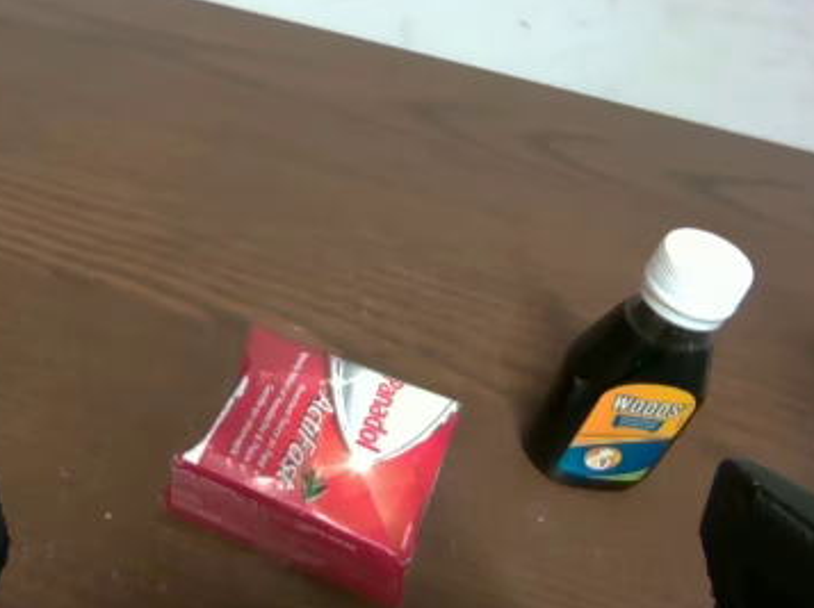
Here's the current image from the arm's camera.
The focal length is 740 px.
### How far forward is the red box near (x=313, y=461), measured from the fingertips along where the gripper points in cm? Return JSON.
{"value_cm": 11.8}

